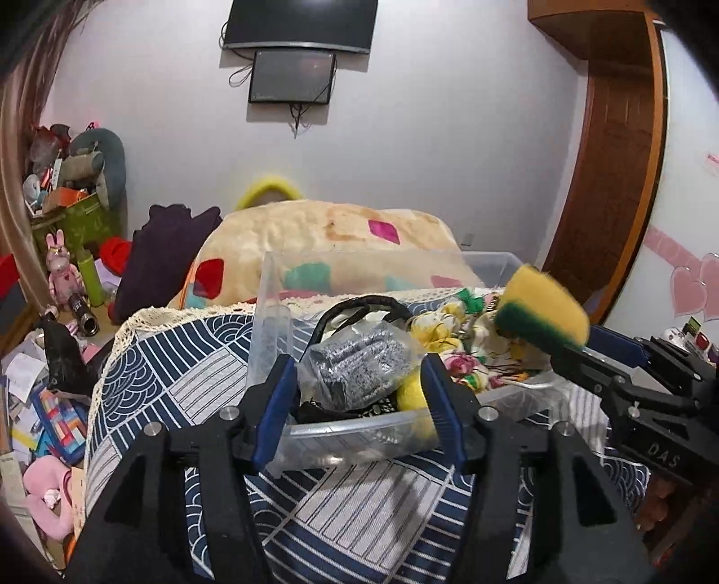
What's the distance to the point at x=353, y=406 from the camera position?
The z-distance from the camera to the point at x=353, y=406 is 14.4 cm.
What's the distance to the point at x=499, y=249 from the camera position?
The z-distance from the camera to the point at x=499, y=249 is 189.8 cm.
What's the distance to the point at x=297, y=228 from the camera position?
The z-distance from the camera to the point at x=297, y=228 is 64.4 cm.
